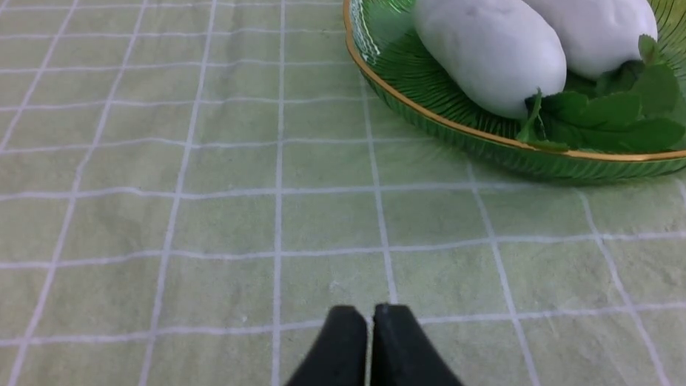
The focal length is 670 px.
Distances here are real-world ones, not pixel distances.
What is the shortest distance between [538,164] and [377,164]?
80 mm

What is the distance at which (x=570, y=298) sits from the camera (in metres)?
0.271

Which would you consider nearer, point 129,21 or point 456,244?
point 456,244

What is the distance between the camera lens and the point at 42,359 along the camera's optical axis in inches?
9.90

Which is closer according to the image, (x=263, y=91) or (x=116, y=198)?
(x=116, y=198)

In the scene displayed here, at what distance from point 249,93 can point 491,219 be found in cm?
16.0

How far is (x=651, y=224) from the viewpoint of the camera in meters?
0.301

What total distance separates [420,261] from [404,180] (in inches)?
2.10

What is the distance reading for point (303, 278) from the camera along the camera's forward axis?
0.281 meters

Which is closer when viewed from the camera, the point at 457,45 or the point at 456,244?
the point at 456,244

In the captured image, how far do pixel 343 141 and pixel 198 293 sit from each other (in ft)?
0.388

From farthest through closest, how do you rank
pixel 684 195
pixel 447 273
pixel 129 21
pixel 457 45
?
pixel 129 21, pixel 457 45, pixel 684 195, pixel 447 273

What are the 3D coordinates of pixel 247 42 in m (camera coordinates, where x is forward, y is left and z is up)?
(0.426, 0.061, 0.096)

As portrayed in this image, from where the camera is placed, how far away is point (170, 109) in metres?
0.372

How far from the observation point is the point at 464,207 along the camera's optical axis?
31.1 cm

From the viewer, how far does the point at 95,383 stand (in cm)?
24.4

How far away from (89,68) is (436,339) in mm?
271

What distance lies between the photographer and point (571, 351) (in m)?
0.253

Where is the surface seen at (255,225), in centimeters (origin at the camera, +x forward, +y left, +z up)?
(30.4, 4.0, -1.5)

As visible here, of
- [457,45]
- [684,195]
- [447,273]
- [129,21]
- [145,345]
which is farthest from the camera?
[129,21]

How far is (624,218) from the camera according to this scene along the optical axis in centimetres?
30.4

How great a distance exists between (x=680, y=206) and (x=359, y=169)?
0.152 metres

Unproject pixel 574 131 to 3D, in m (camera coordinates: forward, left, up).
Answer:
(0.325, -0.113, 0.030)
